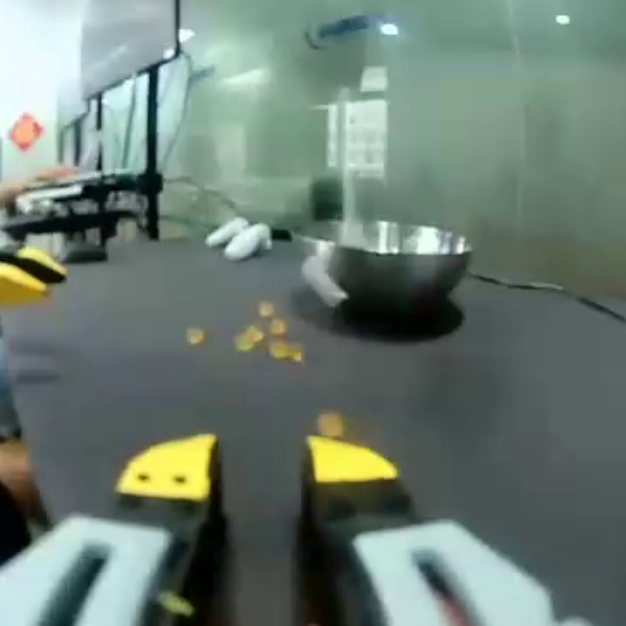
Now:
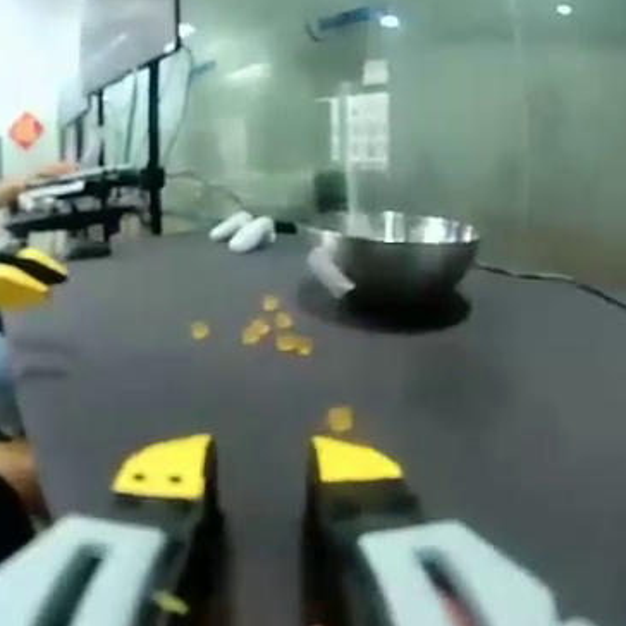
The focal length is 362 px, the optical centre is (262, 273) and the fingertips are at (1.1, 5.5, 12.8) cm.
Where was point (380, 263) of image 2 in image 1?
[374, 274]
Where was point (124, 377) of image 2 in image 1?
[118, 380]
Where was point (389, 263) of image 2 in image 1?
[383, 274]
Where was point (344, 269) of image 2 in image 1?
[338, 279]
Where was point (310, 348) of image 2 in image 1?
[302, 354]
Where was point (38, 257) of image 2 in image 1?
[37, 256]
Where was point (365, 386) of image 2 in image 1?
[359, 391]
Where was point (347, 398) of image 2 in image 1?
[340, 403]
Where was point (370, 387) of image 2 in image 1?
[364, 393]
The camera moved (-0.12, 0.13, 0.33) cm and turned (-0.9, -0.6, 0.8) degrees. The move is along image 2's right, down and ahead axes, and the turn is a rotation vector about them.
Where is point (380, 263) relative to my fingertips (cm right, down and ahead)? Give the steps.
In image 1: (374, 274)
Lens distortion: small
With the camera's turn undone = (374, 274) rotated by (0.9, 0.6, -0.8) degrees = (378, 267)
Parallax in y = 267 - 263 = 4 px, too small to triangulate
Estimated depth ≈ 28.8 cm
Right of the camera ≈ 9.8 cm
Down from the camera ≈ -0.8 cm
From the fingertips = (right, down, depth) - fingertips = (9.8, -0.8, 28.8) - (1.1, 5.5, 12.8) = (8.7, -6.3, 16.0) cm
Is that point where the fingertips would close? no
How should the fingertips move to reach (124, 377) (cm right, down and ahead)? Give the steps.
In image 1: (118, 380)
Lens distortion: too large to triangulate
Estimated depth ≈ 25.2 cm
Right of the camera ≈ -10.4 cm
Down from the camera ≈ 7.9 cm
From the fingertips = (right, down, depth) - fingertips = (-10.4, 7.9, 25.2) - (1.1, 5.5, 12.8) = (-11.5, 2.4, 12.4) cm
Is that point where the fingertips would close? no
